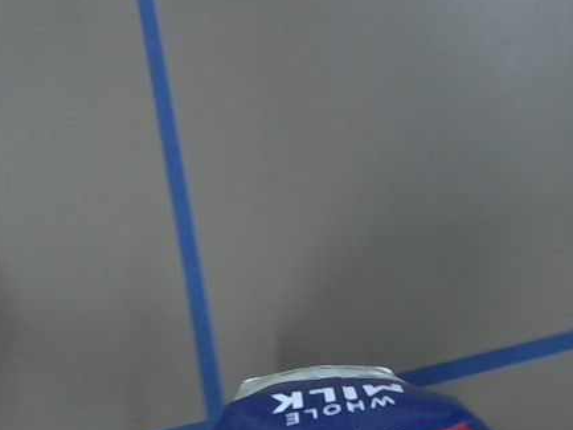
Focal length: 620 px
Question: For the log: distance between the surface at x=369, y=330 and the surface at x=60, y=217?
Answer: Just about 18.6 centimeters.

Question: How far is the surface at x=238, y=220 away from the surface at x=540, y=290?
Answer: Somewhere around 17.8 centimeters.

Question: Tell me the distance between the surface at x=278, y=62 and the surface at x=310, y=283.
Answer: 13.9 centimeters or so.

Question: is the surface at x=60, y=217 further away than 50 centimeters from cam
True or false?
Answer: false

